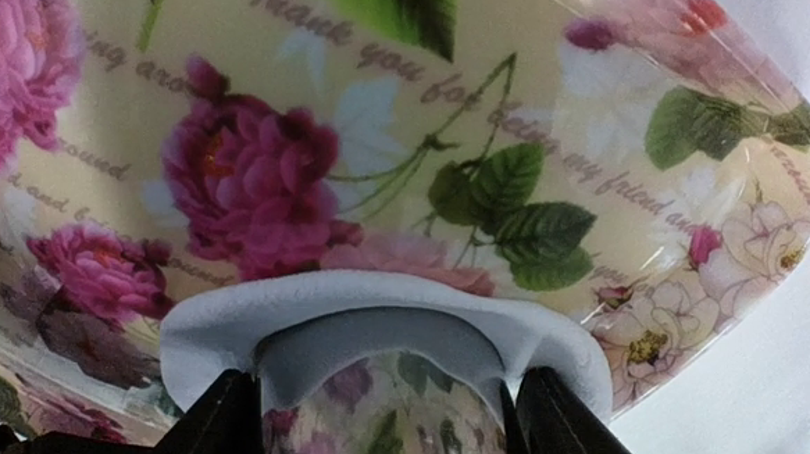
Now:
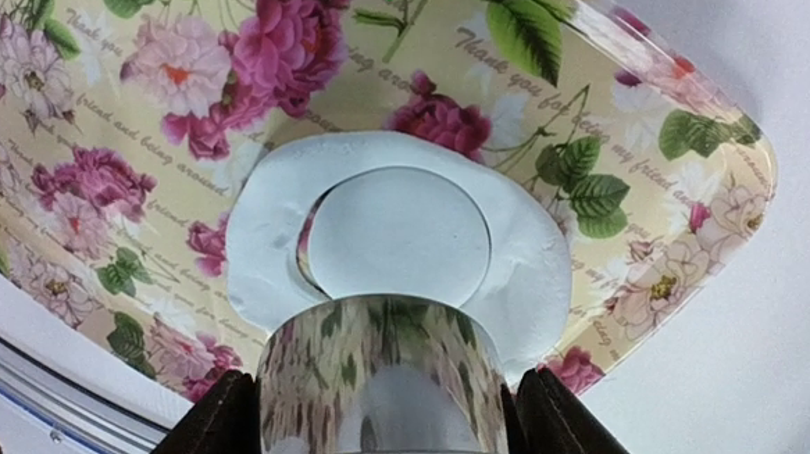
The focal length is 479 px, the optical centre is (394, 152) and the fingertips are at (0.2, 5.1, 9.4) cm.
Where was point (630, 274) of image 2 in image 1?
[597, 327]
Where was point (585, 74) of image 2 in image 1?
[507, 34]
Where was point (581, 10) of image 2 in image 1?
out of view
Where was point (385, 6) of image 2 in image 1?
out of view
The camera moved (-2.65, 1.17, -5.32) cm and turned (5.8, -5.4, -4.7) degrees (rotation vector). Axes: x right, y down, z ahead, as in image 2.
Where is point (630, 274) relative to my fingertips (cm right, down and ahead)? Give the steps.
In image 1: (597, 327)
Lens distortion: noticeable, but triangulation still works here
Corrected for the turn = (597, 327) rotated by (-5.8, 5.4, 4.7) degrees = (645, 414)
Disparity in y = 414 - 274 = 140 px
Pixels from centre = 414 - 152 = 262 px
Depth = (focal length × move down - pixels from centre × move ahead) / disparity = (479 × 1.17 - 262 × (-5.32)) / 140 = (560.43 - (-1393.84)) / 140 = 1954.27 / 140 = 14.0 cm
Right of the camera ≈ 7.7 cm
Down from the camera ≈ 3.9 cm
Offset = (right, down, depth) - fingertips = (7.7, 3.9, 14.0) - (0.2, 5.1, 9.4) = (7.5, -1.2, 4.6) cm
Between the fingers? no
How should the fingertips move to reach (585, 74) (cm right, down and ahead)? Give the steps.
In image 1: (507, 34)
Lens distortion: too large to triangulate
Depth ≈ 11.3 cm
Right of the camera ≈ 4.8 cm
Down from the camera ≈ -2.0 cm
Offset = (right, down, depth) - fingertips = (4.8, -2.0, 11.3) - (0.2, 5.1, 9.4) = (4.6, -7.1, 1.9) cm
Between the fingers? no
